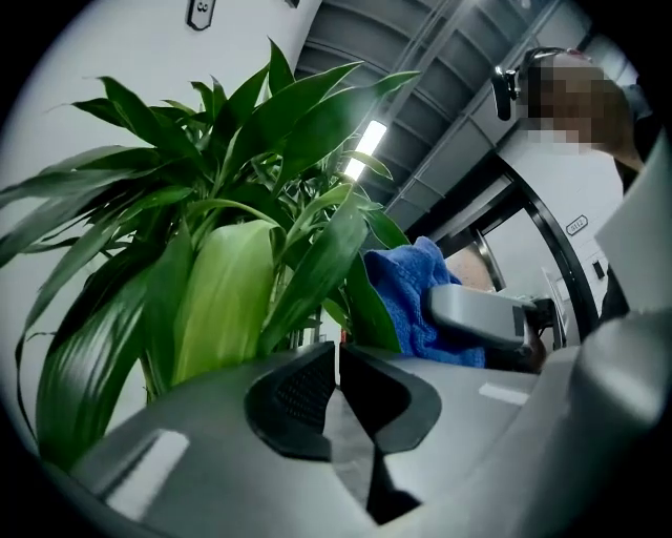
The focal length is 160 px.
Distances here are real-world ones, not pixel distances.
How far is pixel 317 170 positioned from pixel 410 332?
326mm

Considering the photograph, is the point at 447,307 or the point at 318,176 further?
the point at 318,176

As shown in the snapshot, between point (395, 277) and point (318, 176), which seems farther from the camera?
point (318, 176)

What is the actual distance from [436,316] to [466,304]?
1.9cm

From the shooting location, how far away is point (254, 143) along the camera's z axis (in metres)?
0.170

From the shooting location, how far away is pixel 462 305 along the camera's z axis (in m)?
0.074

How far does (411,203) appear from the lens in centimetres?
203.2

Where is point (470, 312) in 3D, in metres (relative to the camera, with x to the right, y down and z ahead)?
(0.076, 0.026, 0.071)

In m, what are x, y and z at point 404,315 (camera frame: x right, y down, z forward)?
(0.040, 0.029, 0.086)

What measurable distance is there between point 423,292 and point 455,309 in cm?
2.0

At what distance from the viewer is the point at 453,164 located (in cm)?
145.4

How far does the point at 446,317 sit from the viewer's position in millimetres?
75

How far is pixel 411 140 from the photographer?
1.547 meters

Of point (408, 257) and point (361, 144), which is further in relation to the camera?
point (361, 144)

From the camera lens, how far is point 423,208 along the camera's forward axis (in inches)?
82.51

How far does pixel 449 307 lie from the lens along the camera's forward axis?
0.076m

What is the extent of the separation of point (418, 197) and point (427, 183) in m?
0.234

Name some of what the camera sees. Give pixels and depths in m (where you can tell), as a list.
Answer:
- cloth (404, 294): 0.087 m
- pale green leaf (227, 306)
